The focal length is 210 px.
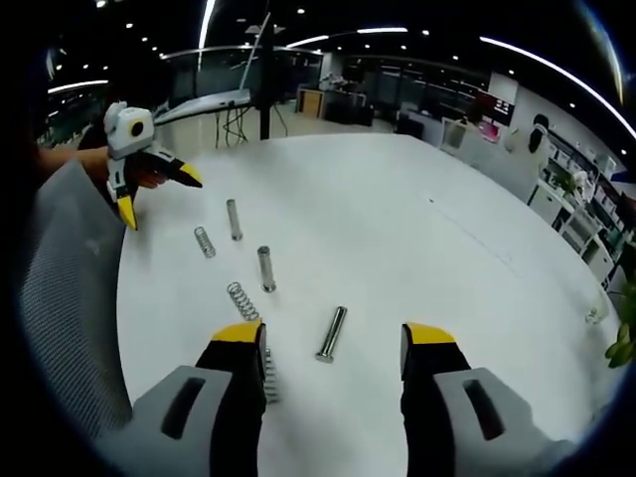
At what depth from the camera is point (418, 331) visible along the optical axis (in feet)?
0.284

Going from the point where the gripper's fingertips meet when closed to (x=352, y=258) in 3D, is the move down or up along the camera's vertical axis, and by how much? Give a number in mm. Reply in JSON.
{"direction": "up", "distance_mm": 32}

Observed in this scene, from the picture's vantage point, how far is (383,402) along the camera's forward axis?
0.135 meters

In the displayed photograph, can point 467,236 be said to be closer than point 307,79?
Yes

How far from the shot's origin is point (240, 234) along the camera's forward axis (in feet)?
0.882

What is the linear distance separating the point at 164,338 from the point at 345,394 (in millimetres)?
184

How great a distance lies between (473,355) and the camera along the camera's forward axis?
6.49 inches

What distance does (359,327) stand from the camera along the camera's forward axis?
0.194 m

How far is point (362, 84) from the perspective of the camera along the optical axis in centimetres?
415.8

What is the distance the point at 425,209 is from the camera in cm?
39.5

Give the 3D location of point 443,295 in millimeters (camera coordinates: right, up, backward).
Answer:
(150, -77, -232)

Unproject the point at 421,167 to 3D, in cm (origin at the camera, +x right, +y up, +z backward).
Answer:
(30.6, 21.8, -59.9)

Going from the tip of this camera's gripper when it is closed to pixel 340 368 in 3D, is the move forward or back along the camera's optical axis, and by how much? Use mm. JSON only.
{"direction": "forward", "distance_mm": 35}

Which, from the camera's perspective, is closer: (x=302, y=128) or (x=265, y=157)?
(x=265, y=157)

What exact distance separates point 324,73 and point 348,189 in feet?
18.563

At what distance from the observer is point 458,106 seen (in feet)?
9.940

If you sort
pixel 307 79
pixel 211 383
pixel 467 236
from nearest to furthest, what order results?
pixel 211 383
pixel 467 236
pixel 307 79

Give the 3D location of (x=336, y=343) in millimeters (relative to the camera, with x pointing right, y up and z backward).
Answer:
(10, -101, -179)

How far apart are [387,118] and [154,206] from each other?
502.0 cm

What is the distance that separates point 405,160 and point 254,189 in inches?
19.40

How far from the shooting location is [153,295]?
181 mm

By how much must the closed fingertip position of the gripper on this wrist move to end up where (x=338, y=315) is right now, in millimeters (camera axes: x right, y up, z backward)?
(8, -16, -70)

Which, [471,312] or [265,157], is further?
[265,157]

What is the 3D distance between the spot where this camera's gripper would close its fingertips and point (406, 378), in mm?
63

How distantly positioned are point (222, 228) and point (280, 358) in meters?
0.207

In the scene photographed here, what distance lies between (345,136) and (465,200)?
0.505 m

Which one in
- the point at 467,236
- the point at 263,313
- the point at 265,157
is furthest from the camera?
the point at 265,157
